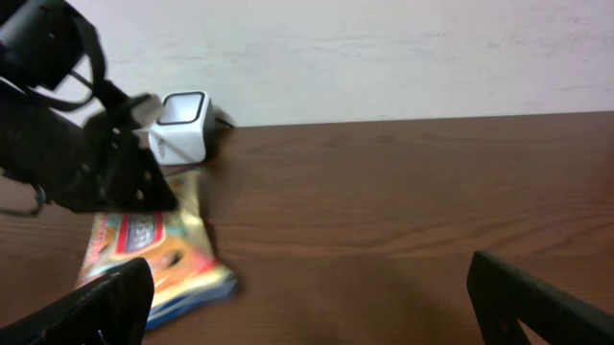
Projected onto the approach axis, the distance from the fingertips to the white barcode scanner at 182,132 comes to 15.2 in.
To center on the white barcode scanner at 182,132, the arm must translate left.
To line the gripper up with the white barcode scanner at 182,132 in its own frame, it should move 7.4 in to the left and 2.9 in down.
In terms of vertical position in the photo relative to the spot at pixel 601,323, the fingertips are further up.
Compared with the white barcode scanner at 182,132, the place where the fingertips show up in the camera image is lower.
